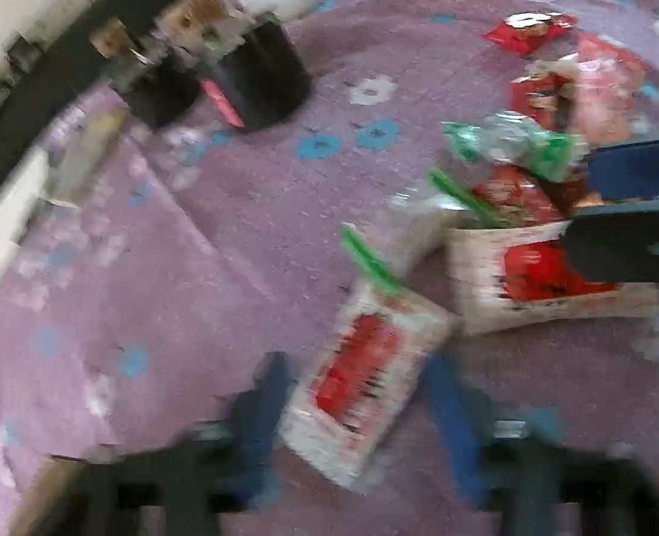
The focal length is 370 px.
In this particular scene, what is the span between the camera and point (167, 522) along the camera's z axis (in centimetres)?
5.2

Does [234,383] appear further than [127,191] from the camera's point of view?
No

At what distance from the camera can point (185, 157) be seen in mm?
225

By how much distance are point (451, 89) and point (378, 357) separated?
5.71 inches

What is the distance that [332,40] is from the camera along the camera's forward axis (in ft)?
0.722

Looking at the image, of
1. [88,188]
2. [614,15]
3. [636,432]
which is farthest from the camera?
[88,188]

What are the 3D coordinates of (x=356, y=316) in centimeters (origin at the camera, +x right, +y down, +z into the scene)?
(1.0, 1.8, 13.9)

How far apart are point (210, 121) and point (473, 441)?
0.243 metres

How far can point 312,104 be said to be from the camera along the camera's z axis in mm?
201

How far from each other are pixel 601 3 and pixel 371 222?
0.892 ft

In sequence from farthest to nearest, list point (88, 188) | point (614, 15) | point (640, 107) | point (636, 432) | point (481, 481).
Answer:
point (88, 188) > point (614, 15) > point (640, 107) > point (636, 432) > point (481, 481)

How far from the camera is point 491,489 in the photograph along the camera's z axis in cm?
5.9

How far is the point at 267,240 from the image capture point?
0.169m

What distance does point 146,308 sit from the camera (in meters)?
0.178

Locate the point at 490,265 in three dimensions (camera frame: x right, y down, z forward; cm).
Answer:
(5.4, -0.1, 11.6)

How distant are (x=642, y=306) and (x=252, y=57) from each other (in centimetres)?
20.7

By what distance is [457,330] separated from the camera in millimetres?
124

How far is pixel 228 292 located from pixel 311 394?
62 millimetres

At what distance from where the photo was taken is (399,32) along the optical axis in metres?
0.204

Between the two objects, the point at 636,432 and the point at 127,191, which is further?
the point at 127,191

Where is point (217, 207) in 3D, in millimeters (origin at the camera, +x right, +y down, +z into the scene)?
(-60, -32, 189)

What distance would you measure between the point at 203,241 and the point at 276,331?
6.7 cm
